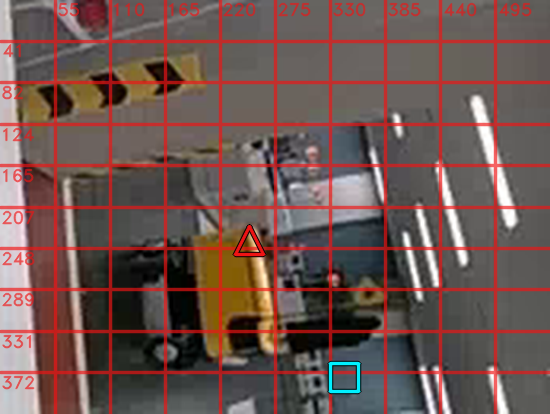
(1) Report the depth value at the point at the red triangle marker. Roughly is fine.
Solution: Around 4.2 m.
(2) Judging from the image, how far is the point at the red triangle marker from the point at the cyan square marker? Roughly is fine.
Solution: Around 10.6 m.
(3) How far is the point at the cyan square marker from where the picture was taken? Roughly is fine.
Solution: Around 14.2 m.
